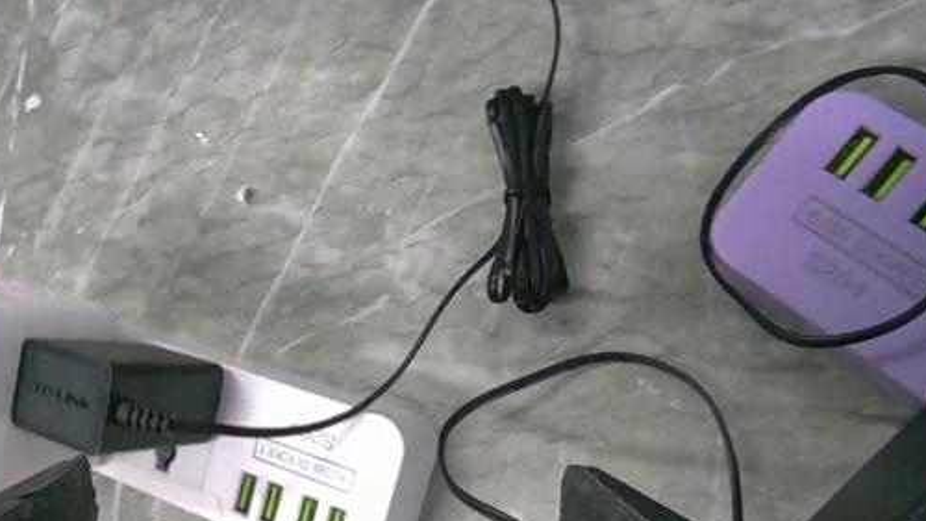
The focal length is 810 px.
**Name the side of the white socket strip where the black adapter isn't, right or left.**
Right

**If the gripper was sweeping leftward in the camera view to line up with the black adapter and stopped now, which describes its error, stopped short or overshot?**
Stopped short

